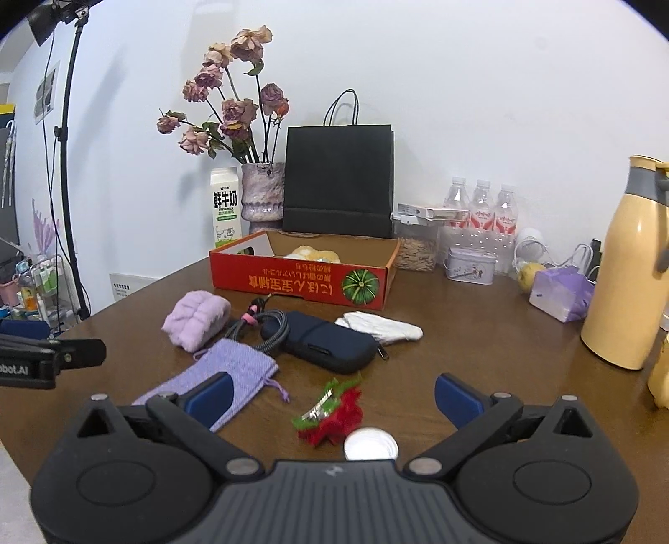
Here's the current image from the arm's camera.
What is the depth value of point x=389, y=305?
51.2 centimeters
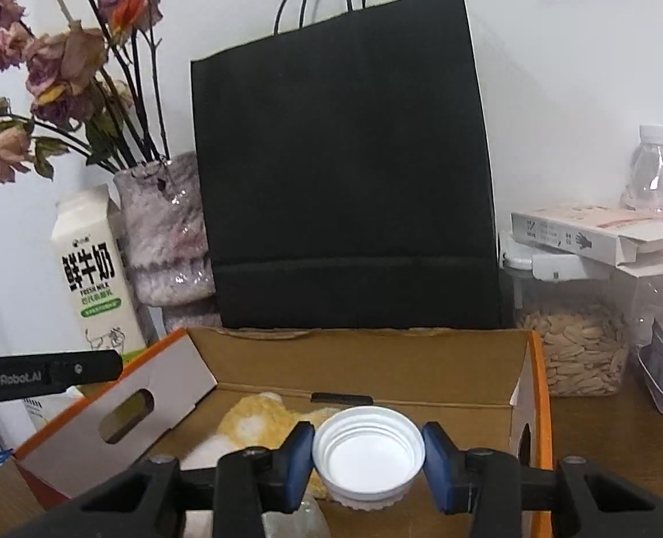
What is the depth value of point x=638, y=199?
31.3 centimeters
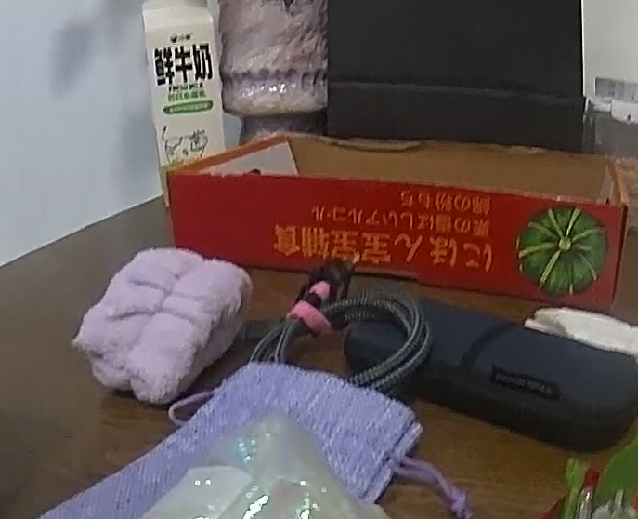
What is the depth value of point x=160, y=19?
68.6 centimeters
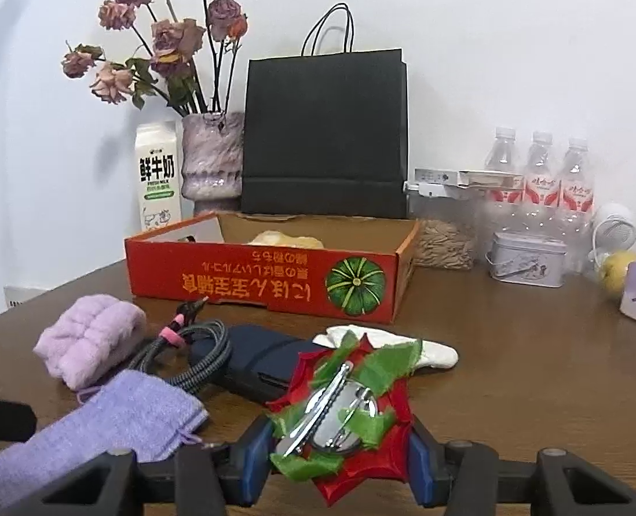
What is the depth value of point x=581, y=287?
54.2 centimeters
